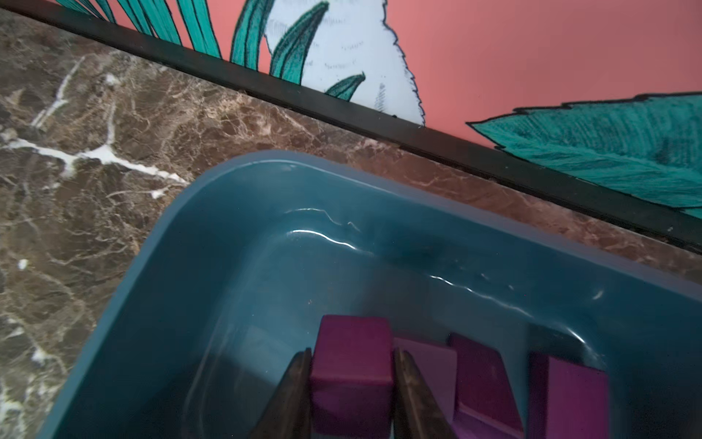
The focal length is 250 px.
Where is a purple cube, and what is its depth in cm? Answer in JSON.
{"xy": [351, 364], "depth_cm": 8.4}
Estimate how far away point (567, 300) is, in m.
0.12
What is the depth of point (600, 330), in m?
0.13
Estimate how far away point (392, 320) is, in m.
0.14
